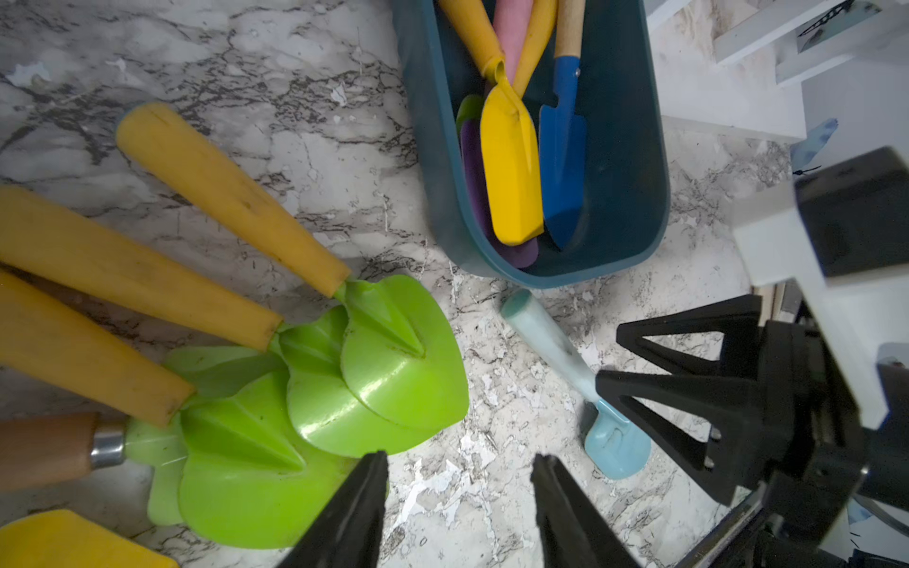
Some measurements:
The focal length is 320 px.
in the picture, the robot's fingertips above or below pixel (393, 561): above
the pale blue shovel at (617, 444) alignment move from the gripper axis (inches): right: 5 and down: 5
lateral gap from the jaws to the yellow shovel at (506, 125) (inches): right: 1
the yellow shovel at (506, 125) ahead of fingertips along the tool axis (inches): 6
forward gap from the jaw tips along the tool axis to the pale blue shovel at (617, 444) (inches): 4
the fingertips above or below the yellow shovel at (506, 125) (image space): below
